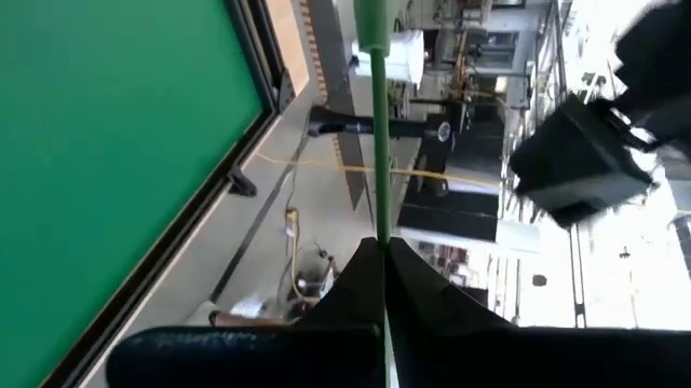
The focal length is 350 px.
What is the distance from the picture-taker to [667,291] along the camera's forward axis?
3.426 m

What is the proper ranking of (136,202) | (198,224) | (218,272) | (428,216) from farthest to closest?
(428,216), (218,272), (198,224), (136,202)

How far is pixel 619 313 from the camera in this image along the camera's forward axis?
3856mm

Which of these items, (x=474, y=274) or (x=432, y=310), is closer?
(x=432, y=310)

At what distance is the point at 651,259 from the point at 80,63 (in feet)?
16.205

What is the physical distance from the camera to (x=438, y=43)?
5.058m

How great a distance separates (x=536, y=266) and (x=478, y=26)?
3.663m

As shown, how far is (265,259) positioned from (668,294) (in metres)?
3.912

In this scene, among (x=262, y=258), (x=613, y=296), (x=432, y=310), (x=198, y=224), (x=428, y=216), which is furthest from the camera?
(x=428, y=216)

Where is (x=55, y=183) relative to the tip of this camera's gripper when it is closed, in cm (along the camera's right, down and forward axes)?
(-28.5, -3.0, 21.1)

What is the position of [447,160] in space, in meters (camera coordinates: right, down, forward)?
(1.445, -0.544, 5.186)

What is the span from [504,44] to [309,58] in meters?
3.920

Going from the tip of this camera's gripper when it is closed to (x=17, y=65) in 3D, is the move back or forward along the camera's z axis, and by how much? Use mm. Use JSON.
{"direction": "forward", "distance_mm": 172}

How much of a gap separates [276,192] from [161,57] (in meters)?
2.139

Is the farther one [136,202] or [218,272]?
[218,272]

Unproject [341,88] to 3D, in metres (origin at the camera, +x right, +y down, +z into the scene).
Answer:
(-0.083, -1.028, 3.323)

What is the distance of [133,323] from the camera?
40.7 cm

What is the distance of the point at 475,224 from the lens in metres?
5.493

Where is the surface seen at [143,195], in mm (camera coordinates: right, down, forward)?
(-248, -1, 413)

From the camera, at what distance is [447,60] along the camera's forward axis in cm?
526.3

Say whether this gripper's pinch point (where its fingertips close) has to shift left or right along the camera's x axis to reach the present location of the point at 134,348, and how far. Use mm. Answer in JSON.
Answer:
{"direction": "left", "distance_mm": 32}

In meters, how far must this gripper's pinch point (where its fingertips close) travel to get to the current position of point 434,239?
5.744

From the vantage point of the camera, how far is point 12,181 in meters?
0.289

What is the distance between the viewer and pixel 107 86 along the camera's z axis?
35.2 cm

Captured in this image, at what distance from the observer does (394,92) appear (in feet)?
16.605

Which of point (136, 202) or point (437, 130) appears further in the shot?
point (437, 130)

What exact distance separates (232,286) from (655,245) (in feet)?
13.934
